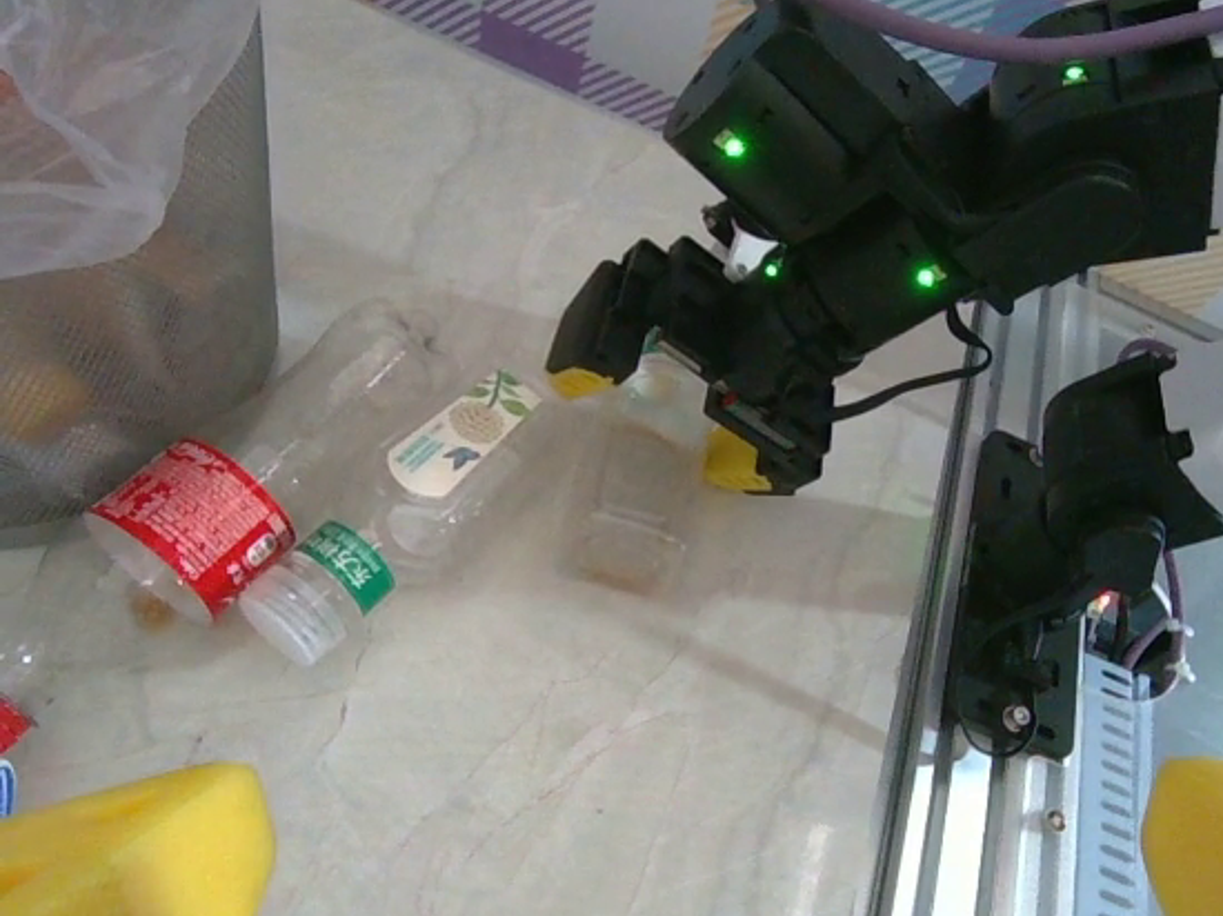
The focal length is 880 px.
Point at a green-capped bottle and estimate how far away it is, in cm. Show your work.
Location: (412, 476)
Edge pixels: (269, 643), (538, 394)
Size in the image = √((538 − 269)² + (643 − 394)²) = 367 px
Real size ≈ 15.5 cm
Distance from the camera = focal length × real size / size in the image = 880 × 15.5 / 367 = 37.2 cm
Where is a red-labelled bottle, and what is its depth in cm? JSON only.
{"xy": [192, 532], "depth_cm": 32.9}
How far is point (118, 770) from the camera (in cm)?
33.1
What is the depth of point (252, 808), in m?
0.090
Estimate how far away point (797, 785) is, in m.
0.403
